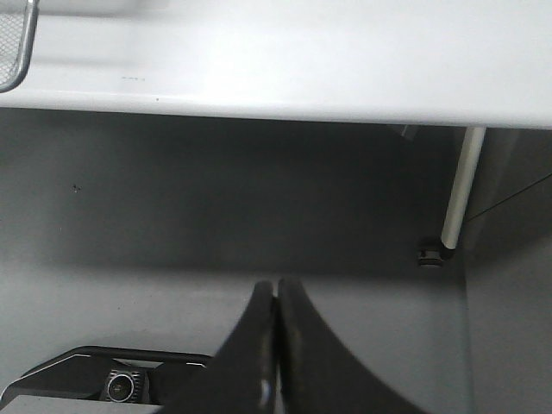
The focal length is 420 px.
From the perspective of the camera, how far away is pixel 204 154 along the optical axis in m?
1.177

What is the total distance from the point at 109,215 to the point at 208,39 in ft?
2.806

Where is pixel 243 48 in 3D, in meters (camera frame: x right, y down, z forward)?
(-0.028, -0.138, 0.398)

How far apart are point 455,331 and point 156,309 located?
0.742 m

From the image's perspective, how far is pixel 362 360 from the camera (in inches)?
40.64

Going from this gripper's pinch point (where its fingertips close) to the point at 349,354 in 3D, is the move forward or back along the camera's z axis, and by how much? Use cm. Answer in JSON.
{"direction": "back", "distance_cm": 4.2}

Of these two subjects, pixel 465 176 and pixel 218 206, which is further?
pixel 218 206

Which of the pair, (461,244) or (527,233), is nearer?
(527,233)

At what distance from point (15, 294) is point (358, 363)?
4.044 ft

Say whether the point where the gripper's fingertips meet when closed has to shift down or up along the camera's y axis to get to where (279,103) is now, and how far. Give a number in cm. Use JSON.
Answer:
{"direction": "up", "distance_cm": 11.6}

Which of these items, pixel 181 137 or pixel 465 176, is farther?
pixel 181 137

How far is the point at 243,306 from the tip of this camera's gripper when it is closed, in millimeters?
994

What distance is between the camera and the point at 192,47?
0.398 m

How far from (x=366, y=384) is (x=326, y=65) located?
1.183 ft

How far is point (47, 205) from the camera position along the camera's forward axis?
3.780ft

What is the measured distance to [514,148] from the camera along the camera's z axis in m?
0.741

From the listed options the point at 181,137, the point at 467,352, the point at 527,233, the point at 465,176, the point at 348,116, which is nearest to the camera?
the point at 348,116

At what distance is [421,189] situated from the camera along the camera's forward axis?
115.4 cm

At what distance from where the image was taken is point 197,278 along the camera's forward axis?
1.095 m

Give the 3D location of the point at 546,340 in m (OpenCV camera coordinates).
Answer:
(0.404, 0.212, 0.633)

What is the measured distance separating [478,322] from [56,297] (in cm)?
101.1

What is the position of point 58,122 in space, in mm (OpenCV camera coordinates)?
(-605, -209, 1204)

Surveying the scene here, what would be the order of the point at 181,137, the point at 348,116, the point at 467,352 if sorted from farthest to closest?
the point at 181,137 > the point at 467,352 > the point at 348,116

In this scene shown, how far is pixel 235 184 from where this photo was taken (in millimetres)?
1160

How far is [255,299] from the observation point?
97mm

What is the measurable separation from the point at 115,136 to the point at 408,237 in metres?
0.848

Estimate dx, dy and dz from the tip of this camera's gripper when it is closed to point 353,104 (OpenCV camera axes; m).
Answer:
(0.068, -0.115, 0.264)
